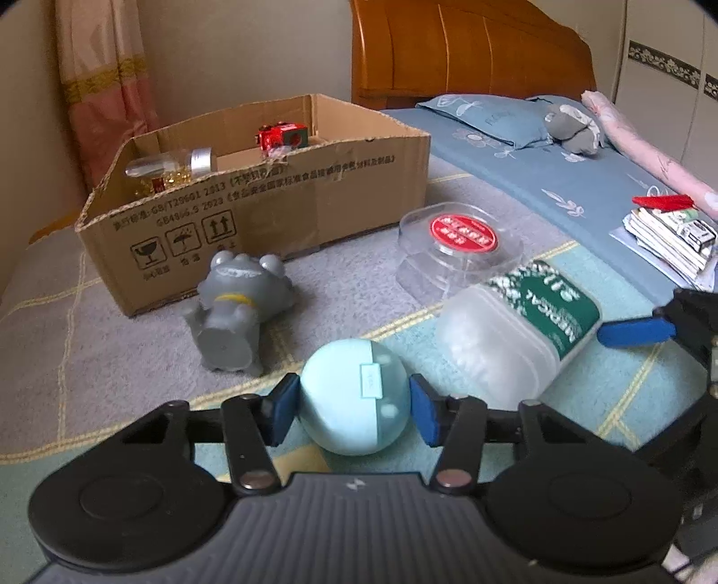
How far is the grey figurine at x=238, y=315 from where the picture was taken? ~5.8 inches
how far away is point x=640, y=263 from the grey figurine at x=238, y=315 ~25.9 inches
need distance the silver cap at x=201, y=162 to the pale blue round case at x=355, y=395 ~10.2 inches
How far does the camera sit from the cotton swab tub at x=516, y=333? ~5.5 inches
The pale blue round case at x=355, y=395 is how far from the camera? ~5.1 inches
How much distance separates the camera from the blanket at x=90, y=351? ~6.8 inches
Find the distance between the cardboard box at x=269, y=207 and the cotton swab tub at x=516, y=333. ~6.3 inches
